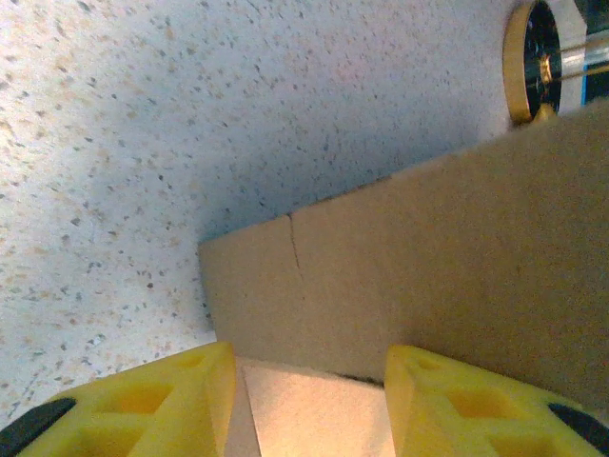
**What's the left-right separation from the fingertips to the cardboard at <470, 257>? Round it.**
Right: 3 centimeters.

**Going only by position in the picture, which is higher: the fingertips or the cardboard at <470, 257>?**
The cardboard at <470, 257>.

